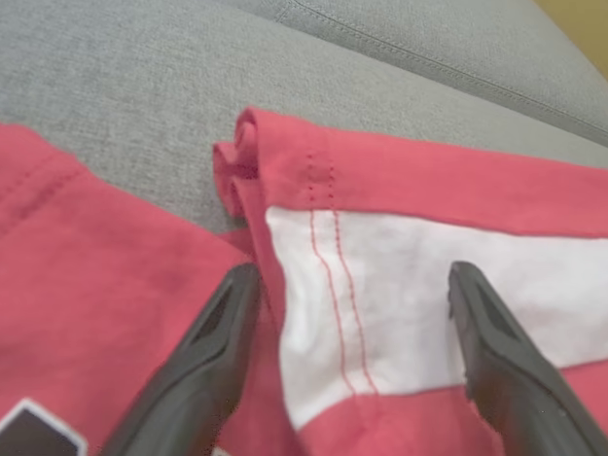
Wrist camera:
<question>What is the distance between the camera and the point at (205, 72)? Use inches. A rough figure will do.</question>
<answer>7</answer>
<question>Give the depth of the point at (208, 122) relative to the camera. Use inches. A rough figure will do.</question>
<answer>6</answer>
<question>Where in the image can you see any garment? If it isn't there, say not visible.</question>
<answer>(604, 278)</answer>
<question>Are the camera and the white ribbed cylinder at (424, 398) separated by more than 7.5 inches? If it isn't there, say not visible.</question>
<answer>not visible</answer>
